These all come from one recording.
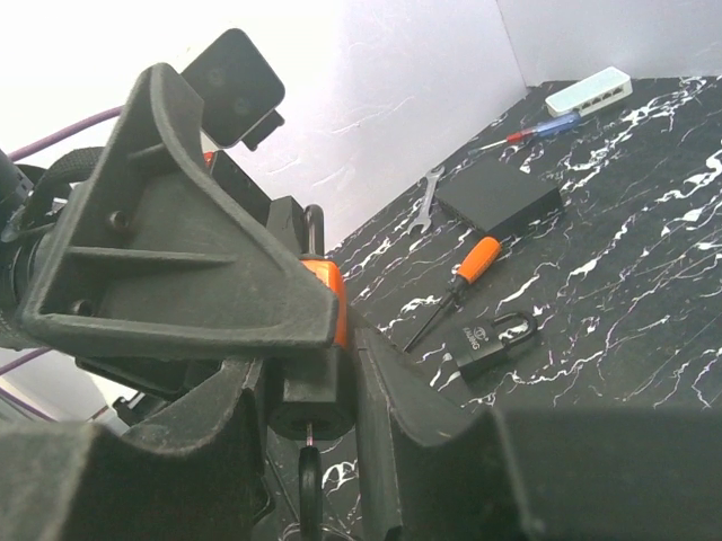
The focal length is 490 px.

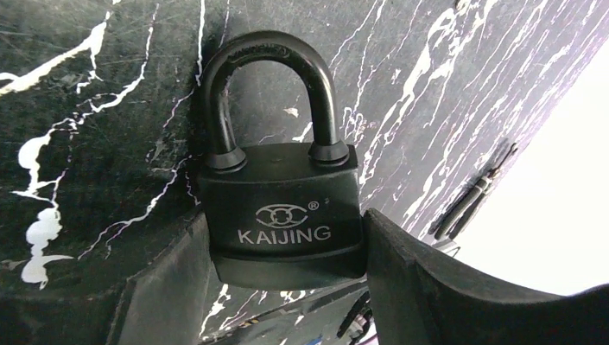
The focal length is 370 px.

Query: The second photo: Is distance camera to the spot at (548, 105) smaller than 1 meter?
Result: yes
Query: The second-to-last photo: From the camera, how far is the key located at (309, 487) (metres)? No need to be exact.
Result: around 0.12 meters
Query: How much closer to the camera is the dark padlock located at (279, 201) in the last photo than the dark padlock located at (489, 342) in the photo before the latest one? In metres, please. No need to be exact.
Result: 0.35 meters
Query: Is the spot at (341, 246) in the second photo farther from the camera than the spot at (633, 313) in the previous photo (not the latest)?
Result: no
